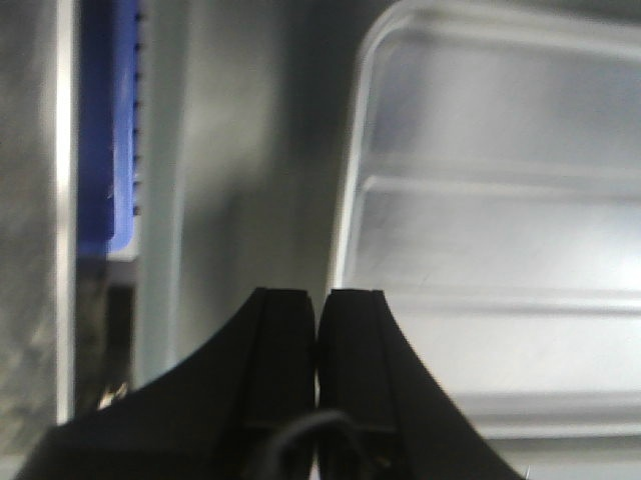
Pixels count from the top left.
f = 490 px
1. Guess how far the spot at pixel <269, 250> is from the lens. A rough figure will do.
181 mm
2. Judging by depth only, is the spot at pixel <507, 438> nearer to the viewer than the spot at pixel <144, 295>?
No
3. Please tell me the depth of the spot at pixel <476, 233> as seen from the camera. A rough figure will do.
184 mm
